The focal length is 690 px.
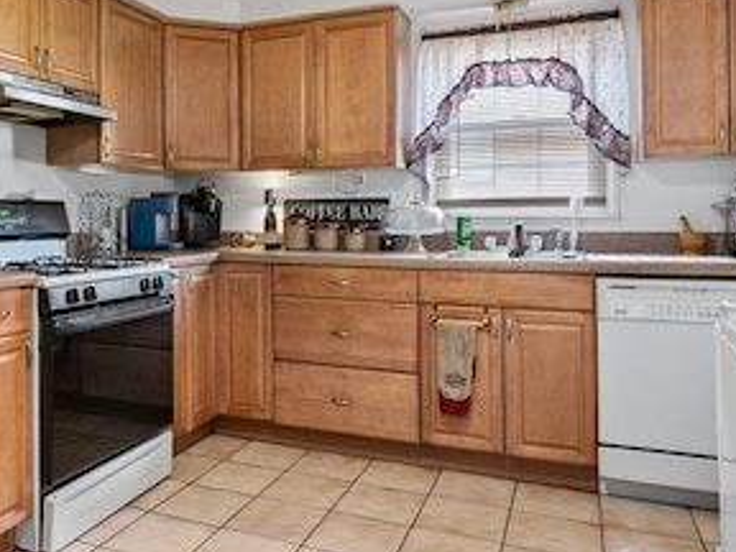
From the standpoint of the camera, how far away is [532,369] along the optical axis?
10.5 feet

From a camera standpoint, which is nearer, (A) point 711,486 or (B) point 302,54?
(A) point 711,486

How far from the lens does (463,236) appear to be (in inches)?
146

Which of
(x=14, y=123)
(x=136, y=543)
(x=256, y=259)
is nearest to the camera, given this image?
(x=136, y=543)

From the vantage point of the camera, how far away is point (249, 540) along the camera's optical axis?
2514 mm

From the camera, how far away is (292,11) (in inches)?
147

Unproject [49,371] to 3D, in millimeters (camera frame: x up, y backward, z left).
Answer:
(-334, -2259, 1106)

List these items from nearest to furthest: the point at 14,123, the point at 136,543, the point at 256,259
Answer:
the point at 136,543 < the point at 14,123 < the point at 256,259

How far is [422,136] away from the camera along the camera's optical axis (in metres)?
3.83

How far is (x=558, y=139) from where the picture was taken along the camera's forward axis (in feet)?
12.5

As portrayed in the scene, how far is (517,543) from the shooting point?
2.68 metres

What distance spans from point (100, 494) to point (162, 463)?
44 centimetres

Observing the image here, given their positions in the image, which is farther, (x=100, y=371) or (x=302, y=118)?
(x=302, y=118)

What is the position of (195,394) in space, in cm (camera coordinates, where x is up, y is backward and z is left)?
(-58, -332, 86)

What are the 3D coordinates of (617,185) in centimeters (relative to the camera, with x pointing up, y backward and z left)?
(47, -369, -119)

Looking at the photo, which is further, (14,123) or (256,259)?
(256,259)

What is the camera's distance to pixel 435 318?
10.7 feet

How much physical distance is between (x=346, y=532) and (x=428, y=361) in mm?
923

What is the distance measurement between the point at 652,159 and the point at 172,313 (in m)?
2.35

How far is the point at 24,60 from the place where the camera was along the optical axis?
258cm

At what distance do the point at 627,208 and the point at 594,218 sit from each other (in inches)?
6.1

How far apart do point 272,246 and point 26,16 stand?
6.12ft

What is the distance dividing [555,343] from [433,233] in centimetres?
94
